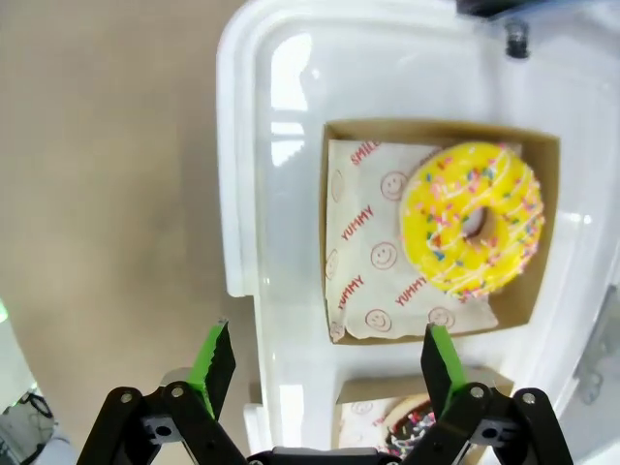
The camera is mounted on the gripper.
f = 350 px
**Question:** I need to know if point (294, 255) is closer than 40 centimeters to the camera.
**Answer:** Yes.

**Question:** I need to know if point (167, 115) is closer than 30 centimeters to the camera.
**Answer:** Yes.

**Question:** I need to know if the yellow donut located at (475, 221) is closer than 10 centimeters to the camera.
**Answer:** No.

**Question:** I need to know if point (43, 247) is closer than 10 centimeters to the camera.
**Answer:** No.

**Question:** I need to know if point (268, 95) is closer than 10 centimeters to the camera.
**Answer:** No.

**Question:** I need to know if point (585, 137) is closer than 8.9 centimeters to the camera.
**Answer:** No.

